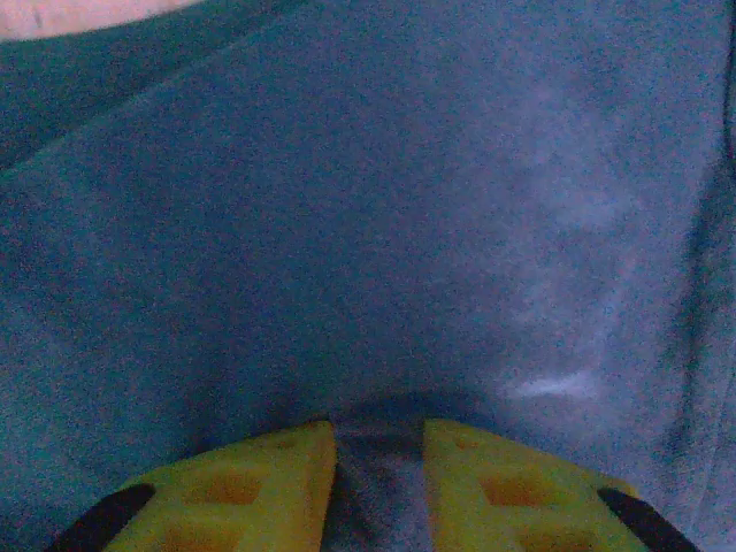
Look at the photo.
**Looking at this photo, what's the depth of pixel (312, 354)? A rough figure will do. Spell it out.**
Eighty-five millimetres.

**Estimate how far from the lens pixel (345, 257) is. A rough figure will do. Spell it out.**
Eighty-six millimetres.

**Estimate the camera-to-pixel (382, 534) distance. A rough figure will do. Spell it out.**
Eighty-eight millimetres.

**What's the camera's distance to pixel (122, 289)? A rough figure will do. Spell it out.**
Eighty millimetres.

